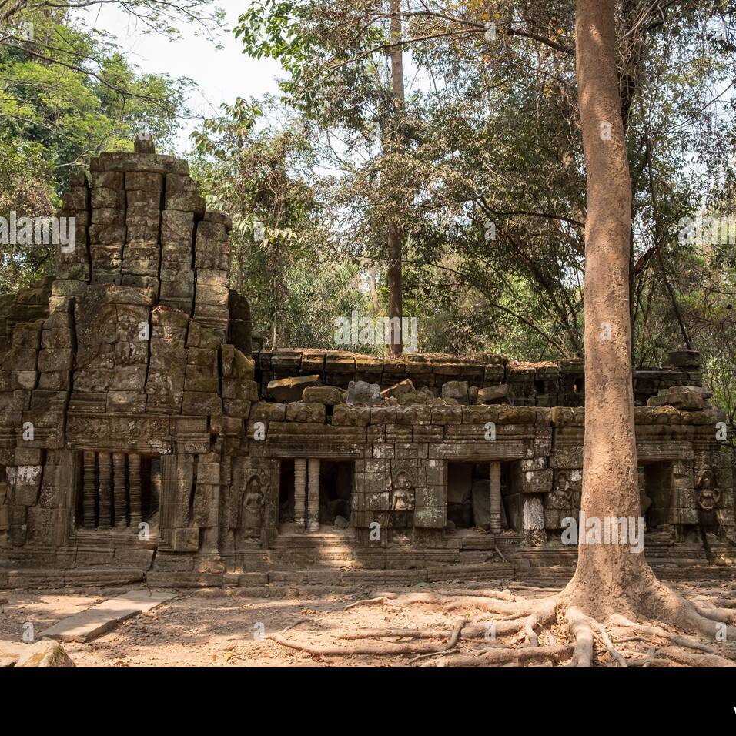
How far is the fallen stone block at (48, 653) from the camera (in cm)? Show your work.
Endpoints: (14, 665), (75, 665)
Real size ≈ 38.1 cm
Apparent size = 75 - 14 = 61 px
Focal length ≈ 820 px
Distance from the camera = focal length · real size / apparent size = 820 · 38.1 / 61 = 512.2 cm
